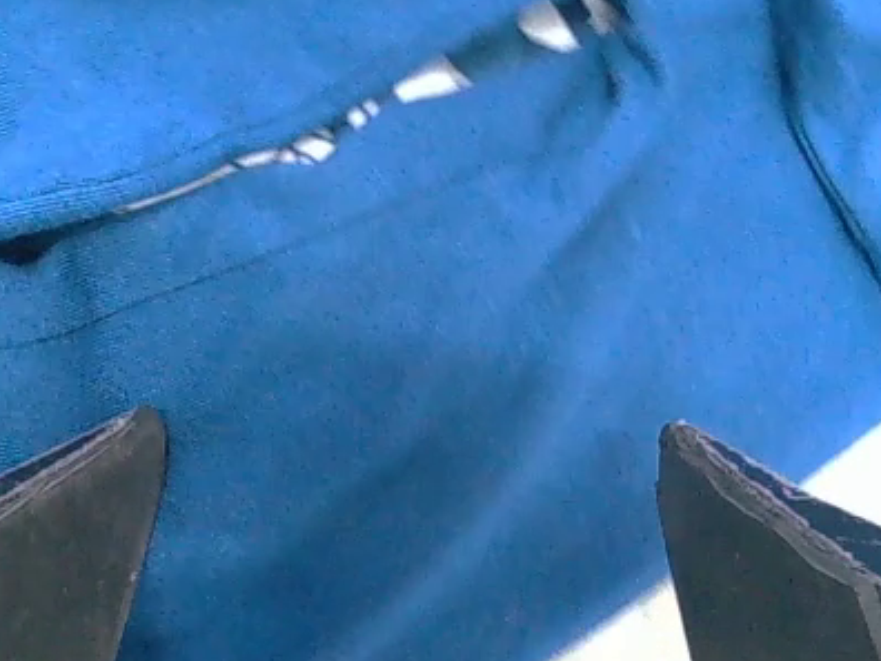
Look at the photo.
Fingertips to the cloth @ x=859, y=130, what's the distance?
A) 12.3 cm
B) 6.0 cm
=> A
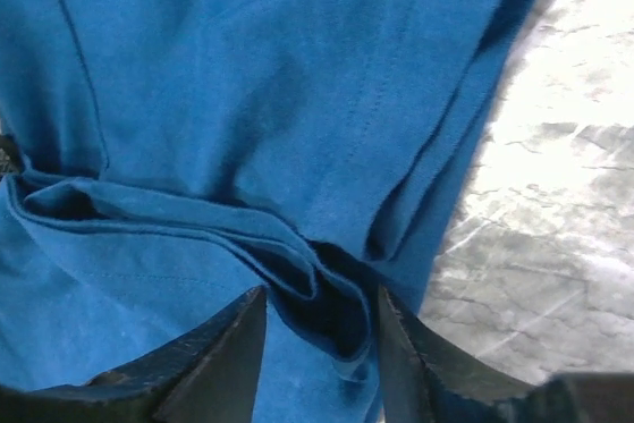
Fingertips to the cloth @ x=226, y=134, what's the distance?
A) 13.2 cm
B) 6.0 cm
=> B
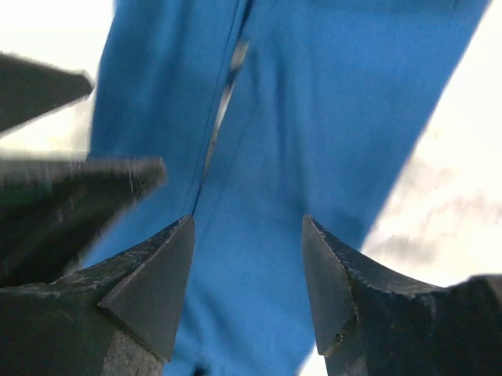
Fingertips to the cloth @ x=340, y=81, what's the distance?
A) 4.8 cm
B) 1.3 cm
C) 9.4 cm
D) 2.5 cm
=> C
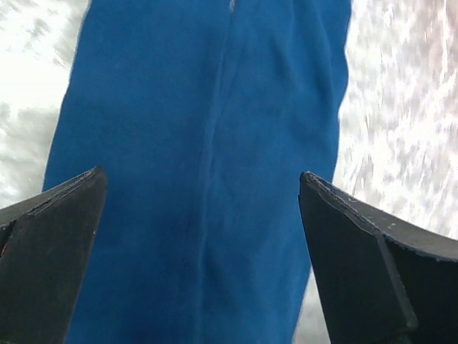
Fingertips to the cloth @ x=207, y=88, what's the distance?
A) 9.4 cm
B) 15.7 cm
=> A
